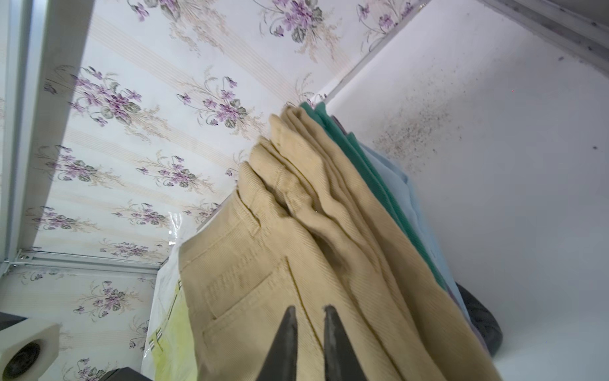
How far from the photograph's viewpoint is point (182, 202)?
0.658 meters

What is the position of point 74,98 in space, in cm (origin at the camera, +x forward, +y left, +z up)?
(40.3, 41.3, 15.5)

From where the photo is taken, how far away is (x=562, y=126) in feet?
0.625

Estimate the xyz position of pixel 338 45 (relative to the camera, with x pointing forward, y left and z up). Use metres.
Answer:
(0.407, -0.062, 0.247)

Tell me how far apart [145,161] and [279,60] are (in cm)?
38.6

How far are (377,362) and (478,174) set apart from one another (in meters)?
0.202

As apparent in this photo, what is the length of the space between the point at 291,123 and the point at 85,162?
1.879 feet

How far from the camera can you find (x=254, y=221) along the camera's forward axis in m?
0.210

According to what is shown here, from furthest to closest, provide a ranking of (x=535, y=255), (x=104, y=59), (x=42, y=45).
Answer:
(x=104, y=59) → (x=42, y=45) → (x=535, y=255)

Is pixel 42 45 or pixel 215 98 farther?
pixel 215 98

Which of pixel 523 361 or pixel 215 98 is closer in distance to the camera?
pixel 523 361

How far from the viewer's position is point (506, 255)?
191 millimetres

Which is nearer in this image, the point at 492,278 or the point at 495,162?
the point at 492,278

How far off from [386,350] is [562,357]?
15.1 centimetres

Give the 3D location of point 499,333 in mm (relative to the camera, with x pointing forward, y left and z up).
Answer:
(163, -144, -99)

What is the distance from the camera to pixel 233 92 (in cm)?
44.2

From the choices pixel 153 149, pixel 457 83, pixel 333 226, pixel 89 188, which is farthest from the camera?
pixel 89 188

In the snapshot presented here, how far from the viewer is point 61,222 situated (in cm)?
63.0

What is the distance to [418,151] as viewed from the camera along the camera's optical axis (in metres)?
0.274

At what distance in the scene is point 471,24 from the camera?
0.275 metres

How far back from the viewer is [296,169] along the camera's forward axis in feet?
0.626

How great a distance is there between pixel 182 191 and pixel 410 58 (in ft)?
1.987

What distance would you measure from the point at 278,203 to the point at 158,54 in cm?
36.1
